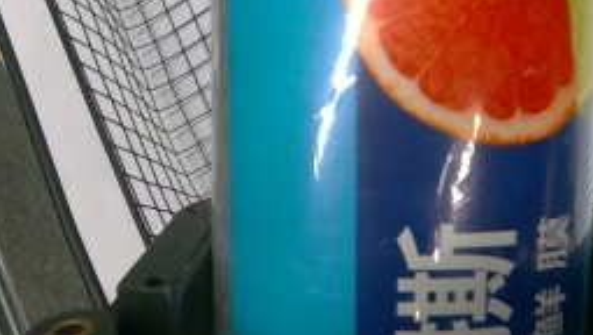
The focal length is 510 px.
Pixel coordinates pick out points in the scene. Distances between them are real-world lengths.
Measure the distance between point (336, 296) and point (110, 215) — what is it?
0.246 metres

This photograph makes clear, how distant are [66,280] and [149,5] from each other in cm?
87.7

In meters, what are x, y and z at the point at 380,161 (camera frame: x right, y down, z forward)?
(0.010, -0.001, 0.057)

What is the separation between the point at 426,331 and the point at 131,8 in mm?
279

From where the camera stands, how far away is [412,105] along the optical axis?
56 mm

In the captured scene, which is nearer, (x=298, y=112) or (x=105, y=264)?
(x=298, y=112)

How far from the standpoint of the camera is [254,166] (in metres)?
0.062

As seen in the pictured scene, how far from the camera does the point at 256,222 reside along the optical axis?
0.206ft

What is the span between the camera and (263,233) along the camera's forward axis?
6.2cm

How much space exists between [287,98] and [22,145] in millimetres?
1186

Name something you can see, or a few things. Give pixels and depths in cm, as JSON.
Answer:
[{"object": "box", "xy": [410, 154], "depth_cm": 5.7}]

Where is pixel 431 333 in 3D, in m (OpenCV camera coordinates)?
(0.016, 0.020, 0.057)

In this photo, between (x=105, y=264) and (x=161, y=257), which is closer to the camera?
(x=161, y=257)

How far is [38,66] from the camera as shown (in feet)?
1.009

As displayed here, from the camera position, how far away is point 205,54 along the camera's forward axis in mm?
276

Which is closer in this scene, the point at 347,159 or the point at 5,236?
the point at 347,159

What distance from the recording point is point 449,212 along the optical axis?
0.186ft

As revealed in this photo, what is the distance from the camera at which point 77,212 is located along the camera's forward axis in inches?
11.30
